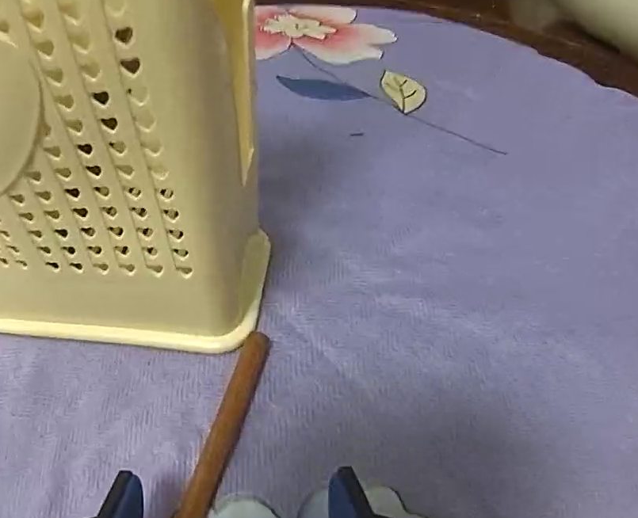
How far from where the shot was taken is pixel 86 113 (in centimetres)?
9.7

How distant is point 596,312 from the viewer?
177 mm

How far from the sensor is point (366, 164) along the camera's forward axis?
0.24m

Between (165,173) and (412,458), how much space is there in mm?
106

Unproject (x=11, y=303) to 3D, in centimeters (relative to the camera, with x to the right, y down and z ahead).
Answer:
(-11.3, 1.3, 15.4)

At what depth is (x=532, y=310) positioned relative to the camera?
0.18 meters

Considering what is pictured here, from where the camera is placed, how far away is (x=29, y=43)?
0.268ft

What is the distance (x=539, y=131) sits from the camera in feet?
0.92

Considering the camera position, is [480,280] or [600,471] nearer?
[600,471]

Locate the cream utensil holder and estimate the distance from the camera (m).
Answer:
(50, 152), 0.106 m

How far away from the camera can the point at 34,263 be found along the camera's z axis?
136mm

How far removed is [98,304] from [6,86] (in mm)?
84

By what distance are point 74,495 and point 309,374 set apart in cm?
8.5

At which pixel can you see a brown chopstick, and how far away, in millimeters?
(216, 454), 130 millimeters

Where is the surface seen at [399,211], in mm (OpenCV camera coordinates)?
(36, -22, 216)

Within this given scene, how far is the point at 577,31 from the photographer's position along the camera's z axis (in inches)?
20.71

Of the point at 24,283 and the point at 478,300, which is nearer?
the point at 24,283

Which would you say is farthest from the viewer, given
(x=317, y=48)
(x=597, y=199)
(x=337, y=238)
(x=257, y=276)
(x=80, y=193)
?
(x=317, y=48)

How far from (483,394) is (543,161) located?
0.533 feet
